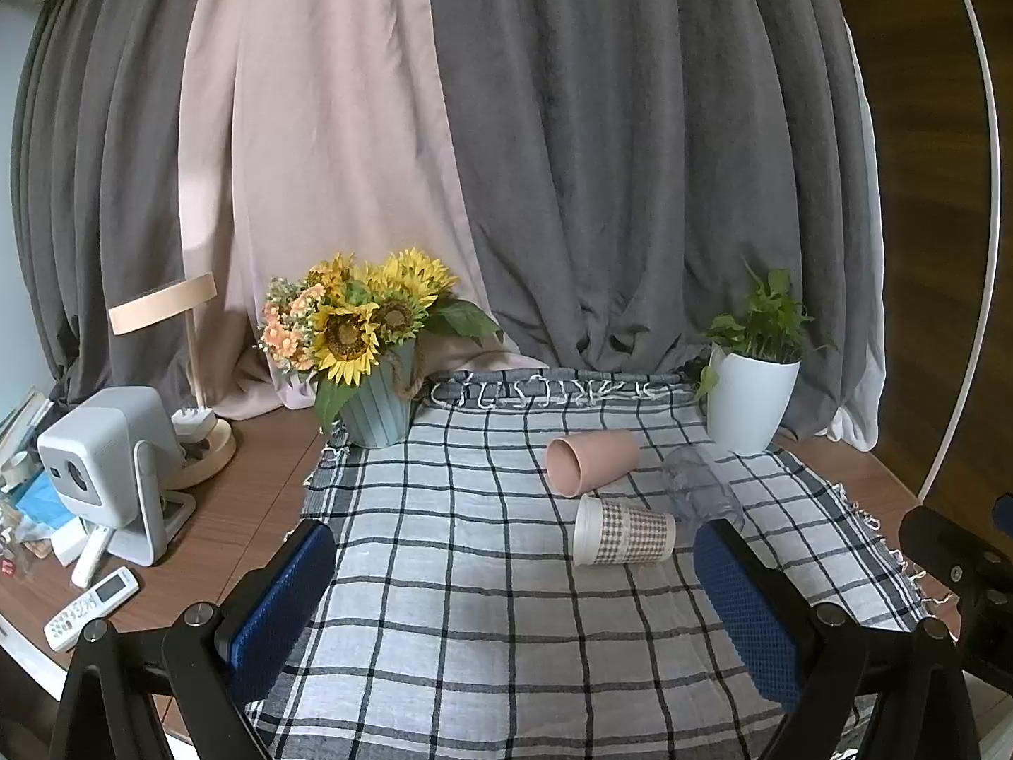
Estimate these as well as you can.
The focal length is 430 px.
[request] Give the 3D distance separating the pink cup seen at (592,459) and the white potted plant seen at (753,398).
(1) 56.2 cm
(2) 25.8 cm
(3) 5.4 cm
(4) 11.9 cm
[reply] (2) 25.8 cm
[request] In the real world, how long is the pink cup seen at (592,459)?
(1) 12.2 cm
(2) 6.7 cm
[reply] (1) 12.2 cm
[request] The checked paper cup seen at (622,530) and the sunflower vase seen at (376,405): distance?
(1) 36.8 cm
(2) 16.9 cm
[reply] (1) 36.8 cm
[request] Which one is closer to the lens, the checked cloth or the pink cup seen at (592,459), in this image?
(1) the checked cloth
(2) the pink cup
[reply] (1) the checked cloth
